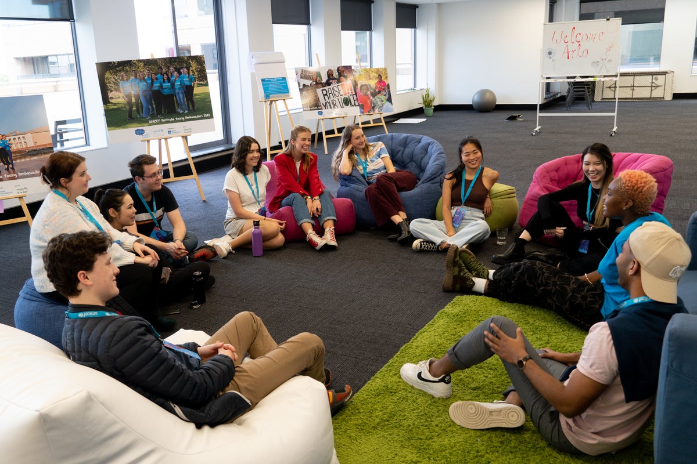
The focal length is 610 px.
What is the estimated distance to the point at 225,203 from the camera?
6.74 m

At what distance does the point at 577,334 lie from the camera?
10.7 feet

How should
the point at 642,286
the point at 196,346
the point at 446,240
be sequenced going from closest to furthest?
the point at 642,286 < the point at 196,346 < the point at 446,240

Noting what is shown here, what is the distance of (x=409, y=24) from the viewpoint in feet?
48.4

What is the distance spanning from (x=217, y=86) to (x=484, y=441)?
7669mm

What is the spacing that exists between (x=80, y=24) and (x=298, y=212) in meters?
3.63

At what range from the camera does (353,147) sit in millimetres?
5465

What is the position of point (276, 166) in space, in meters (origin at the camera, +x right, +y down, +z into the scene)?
(-0.61, -0.56, 5.14)

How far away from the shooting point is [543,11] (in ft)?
47.6

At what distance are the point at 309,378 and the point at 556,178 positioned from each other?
349cm

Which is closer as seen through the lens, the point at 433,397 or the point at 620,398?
the point at 620,398

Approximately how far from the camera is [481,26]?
49.6ft

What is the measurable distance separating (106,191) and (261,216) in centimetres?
145

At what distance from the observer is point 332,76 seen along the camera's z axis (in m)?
9.95

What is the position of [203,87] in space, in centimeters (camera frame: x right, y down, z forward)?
(-169, -168, 704)

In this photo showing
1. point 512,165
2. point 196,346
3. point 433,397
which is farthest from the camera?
point 512,165

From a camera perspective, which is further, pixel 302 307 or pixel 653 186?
pixel 302 307

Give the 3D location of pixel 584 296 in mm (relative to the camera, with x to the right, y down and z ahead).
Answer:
(1253, 345, 3232)

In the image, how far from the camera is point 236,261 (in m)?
4.72

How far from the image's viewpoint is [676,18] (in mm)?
15414

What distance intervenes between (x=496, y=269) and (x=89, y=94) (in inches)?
206

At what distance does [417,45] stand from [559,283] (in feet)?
42.9

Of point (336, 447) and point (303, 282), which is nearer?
point (336, 447)
